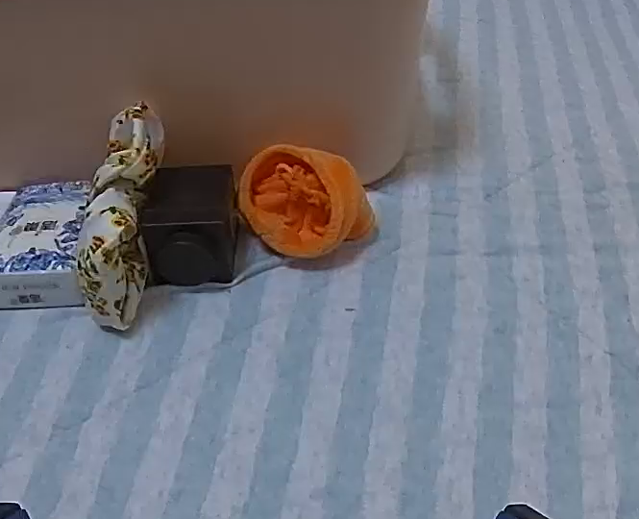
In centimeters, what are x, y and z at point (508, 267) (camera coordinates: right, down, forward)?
(7.9, 0.2, 29.2)

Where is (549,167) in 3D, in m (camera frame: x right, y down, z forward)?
(0.113, -0.047, 0.340)

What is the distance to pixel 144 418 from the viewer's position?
23.7cm

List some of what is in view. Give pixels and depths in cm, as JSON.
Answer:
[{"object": "beige bin", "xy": [123, 54], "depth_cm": 26.5}, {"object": "orange cloth", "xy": [305, 200], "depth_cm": 29.5}, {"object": "blue-and-white box", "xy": [35, 246], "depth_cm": 26.9}, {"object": "floral scrunchie", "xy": [117, 218], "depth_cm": 24.3}]

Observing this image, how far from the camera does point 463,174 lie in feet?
1.105

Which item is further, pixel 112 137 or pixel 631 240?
pixel 631 240

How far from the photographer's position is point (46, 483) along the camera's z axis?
8.53 inches

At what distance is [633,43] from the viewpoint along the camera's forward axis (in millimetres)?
462

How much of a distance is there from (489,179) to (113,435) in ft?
0.676

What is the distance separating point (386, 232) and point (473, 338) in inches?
2.57

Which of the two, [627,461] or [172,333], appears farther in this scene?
[172,333]

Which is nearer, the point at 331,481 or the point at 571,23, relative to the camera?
the point at 331,481

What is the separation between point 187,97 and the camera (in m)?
0.283

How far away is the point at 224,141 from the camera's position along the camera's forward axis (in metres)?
0.301

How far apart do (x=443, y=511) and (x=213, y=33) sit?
19.0 centimetres

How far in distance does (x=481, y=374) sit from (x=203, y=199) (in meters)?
0.124

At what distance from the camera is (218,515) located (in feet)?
0.695

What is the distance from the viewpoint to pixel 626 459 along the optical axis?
226 mm
